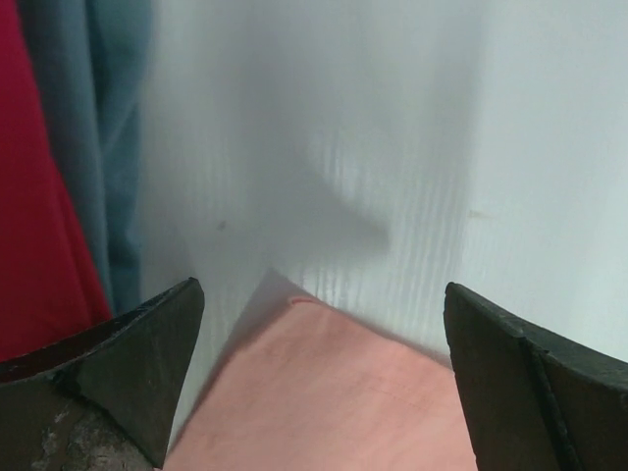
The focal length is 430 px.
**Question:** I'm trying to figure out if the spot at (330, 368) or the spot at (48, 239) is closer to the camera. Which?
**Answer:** The spot at (48, 239).

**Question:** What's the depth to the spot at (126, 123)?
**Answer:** Approx. 129 mm.

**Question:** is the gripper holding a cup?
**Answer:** no, there's no cup between the gripper's fingers.

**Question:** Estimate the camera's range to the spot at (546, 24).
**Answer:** Approx. 159 mm.

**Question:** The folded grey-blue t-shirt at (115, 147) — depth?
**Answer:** Approx. 129 mm.

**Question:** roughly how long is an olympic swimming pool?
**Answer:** about 50 metres

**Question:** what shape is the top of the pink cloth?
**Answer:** it comes to a blunt, pointed corner.

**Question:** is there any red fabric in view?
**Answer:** yes, there's red fabric along the left side.

